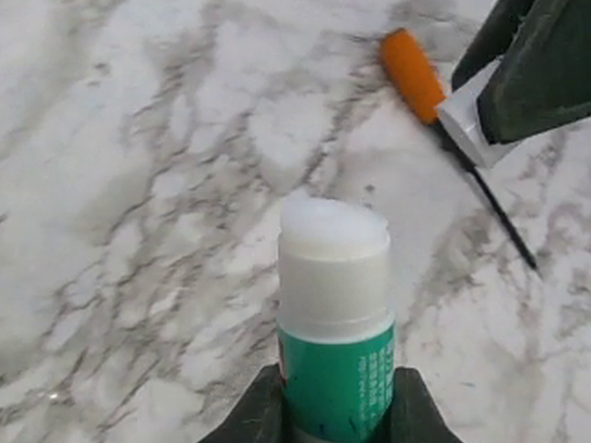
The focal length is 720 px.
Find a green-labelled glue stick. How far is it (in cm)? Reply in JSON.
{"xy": [337, 321], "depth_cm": 10.8}
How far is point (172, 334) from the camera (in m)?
0.353
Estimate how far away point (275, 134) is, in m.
0.428
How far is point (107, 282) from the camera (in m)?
0.346
